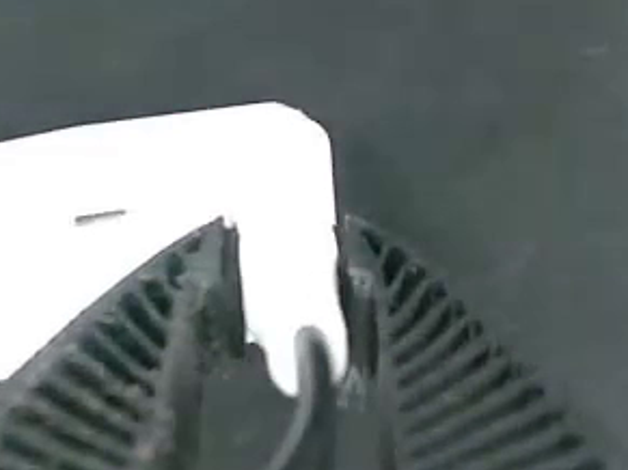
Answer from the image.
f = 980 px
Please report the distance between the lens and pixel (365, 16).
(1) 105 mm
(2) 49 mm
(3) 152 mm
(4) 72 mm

3

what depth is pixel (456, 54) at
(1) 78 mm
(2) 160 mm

2

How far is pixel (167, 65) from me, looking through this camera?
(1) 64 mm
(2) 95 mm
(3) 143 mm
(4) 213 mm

3

